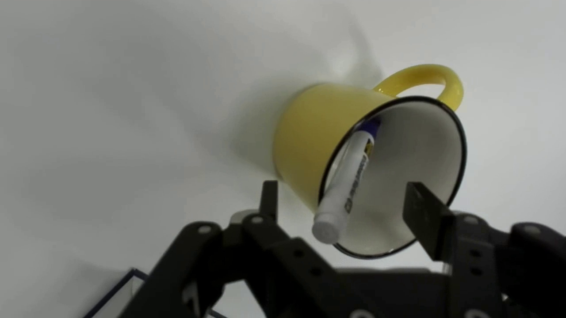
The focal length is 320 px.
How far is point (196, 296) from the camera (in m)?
0.094
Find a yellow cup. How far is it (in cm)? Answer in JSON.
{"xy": [419, 148], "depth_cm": 20.7}
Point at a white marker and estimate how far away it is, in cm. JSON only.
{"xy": [337, 203], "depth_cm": 14.5}
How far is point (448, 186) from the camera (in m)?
0.194
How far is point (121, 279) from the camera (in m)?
0.233
